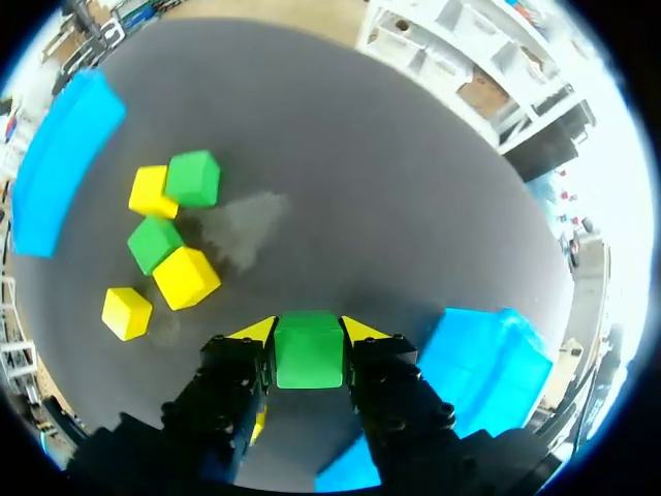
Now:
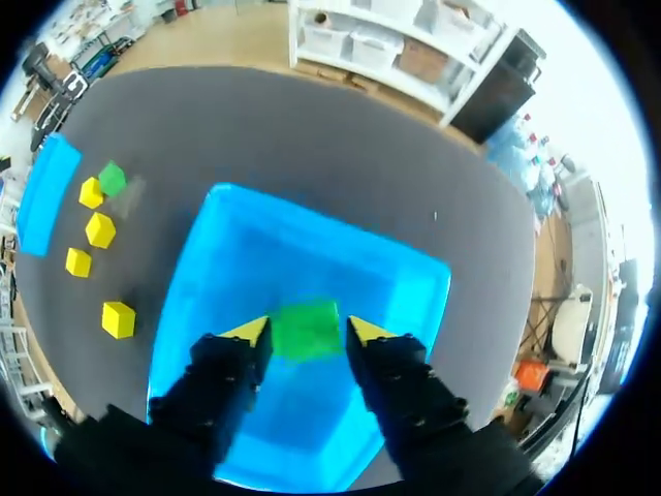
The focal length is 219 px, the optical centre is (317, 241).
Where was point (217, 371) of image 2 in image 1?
on the gripper
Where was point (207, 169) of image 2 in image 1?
[401, 223]
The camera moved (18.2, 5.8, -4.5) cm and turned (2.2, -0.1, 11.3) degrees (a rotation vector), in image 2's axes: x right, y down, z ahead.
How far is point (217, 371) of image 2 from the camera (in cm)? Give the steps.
In image 1: it moves with the camera, so can't triangulate
Estimated depth ~ 6.6 cm
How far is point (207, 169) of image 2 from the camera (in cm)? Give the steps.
In image 1: (401, 223)
Lens distortion: too large to triangulate
Estimated depth ~ 20.7 cm
